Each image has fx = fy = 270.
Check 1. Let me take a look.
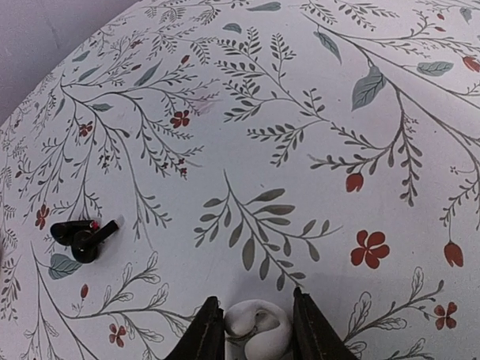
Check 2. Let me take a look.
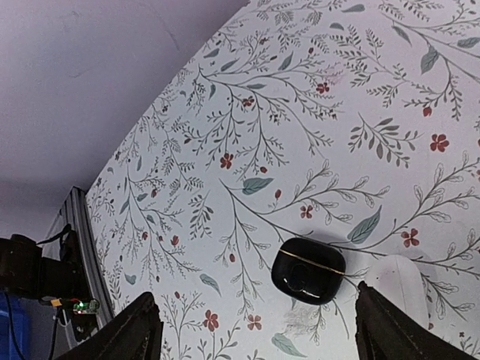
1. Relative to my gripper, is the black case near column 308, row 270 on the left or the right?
Right
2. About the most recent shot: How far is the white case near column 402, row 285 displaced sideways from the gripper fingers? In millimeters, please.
Right: 93 mm
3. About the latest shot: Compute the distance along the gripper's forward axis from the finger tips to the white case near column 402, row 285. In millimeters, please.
35 mm
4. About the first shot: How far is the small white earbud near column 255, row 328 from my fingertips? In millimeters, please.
11 mm
